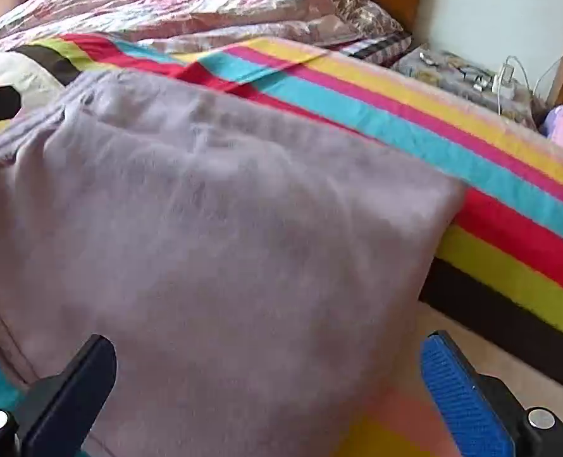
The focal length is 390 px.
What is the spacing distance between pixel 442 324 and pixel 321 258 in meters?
0.095

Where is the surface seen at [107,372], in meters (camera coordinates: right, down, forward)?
(-0.046, 0.039, 0.092)

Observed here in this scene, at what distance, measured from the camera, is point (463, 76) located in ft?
3.740

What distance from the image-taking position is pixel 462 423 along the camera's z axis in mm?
80

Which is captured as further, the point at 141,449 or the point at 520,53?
the point at 520,53

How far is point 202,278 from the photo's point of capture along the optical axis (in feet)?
0.590

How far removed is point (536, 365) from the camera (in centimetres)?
20.0

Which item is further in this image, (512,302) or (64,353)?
(512,302)

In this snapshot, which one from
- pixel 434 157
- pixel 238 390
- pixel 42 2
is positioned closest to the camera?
pixel 238 390

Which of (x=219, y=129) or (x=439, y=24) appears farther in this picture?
(x=439, y=24)

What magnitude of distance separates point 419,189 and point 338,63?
32.5 centimetres

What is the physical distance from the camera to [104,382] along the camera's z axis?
9.0cm

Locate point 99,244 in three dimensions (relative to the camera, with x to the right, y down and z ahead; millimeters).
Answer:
(-95, 8, 190)

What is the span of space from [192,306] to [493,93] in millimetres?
1255

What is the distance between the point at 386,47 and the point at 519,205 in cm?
106.6

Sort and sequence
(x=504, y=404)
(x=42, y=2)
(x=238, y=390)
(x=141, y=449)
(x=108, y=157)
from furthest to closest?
1. (x=42, y=2)
2. (x=108, y=157)
3. (x=238, y=390)
4. (x=141, y=449)
5. (x=504, y=404)

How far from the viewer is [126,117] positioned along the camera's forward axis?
261mm

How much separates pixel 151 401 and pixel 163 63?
1.540ft

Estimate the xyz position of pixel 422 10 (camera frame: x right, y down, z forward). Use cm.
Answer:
(57.0, -87.6, 132.1)

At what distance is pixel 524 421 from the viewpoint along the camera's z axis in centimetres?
6.4

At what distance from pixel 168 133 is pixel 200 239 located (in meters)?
0.096

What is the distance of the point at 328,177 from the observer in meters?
0.241

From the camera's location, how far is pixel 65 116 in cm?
25.9
